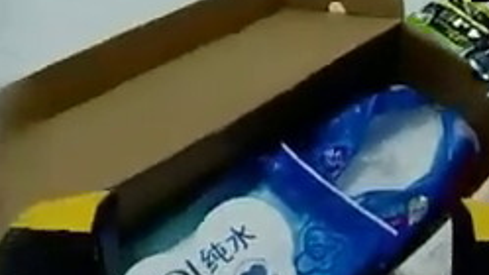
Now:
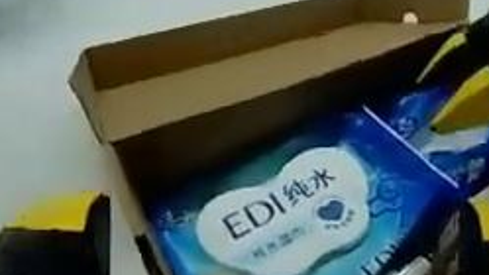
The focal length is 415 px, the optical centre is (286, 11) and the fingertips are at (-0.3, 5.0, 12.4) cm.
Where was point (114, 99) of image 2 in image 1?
[17, 152]
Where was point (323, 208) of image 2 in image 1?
[245, 274]
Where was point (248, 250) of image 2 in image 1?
out of view
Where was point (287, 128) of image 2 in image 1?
[200, 180]
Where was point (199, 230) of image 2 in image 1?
out of view
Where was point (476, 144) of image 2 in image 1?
[419, 176]
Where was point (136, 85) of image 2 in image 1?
[42, 126]
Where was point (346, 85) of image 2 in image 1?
[261, 121]
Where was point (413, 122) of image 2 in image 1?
[342, 153]
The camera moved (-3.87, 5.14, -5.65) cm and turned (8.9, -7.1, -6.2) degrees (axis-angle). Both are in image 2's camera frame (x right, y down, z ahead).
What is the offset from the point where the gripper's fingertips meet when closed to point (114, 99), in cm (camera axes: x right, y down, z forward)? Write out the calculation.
Same point in image 1: (17, 152)
Lens distortion: too large to triangulate
Depth by eye ≈ 29.8 cm
Right of the camera ≈ -13.4 cm
Down from the camera ≈ 6.8 cm
Offset = (right, down, depth) − fingertips = (-13.4, 6.8, 29.8) − (-0.3, 5.0, 12.4) = (-13.1, 1.8, 17.4) cm
Between the fingers? no
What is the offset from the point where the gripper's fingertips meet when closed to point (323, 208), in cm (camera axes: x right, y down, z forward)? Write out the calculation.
Same point in image 1: (245, 274)
Lens distortion: too large to triangulate
Depth by eye ≈ 22.6 cm
Right of the camera ≈ 2.2 cm
Down from the camera ≈ 11.7 cm
Offset = (right, down, depth) − fingertips = (2.2, 11.7, 22.6) − (-0.3, 5.0, 12.4) = (2.5, 6.7, 10.2) cm
Between the fingers? no
